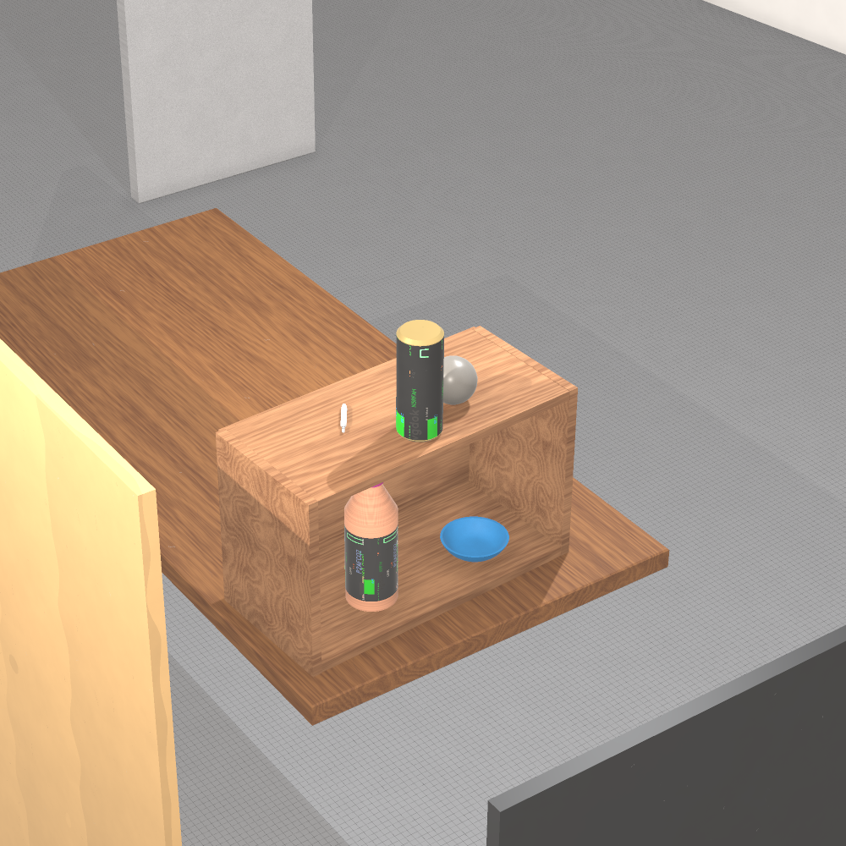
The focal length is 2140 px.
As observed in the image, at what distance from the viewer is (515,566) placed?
260.1 cm

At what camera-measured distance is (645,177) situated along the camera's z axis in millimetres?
5313

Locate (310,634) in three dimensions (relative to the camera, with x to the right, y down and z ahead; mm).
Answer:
(-126, 239, 2412)

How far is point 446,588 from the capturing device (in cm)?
256.3

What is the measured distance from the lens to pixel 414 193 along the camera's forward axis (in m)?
5.230

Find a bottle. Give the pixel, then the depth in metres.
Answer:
(371, 550), 2.475 metres

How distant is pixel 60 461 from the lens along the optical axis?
2244 mm

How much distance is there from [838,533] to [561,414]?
1.661m

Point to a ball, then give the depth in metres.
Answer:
(458, 380), 2.447 metres

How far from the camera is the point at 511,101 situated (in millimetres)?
5682

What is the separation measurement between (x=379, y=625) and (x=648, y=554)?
1.202ft

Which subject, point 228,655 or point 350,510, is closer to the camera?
point 350,510

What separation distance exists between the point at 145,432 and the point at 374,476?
1.964ft

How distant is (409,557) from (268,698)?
110.6 centimetres

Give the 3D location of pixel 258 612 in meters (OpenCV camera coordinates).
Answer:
(-0.192, 0.222, 2.500)

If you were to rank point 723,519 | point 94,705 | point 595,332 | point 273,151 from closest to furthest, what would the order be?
point 94,705
point 723,519
point 595,332
point 273,151

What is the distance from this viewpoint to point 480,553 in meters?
2.615

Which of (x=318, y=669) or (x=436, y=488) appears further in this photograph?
(x=436, y=488)

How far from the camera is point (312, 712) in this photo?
2.406m
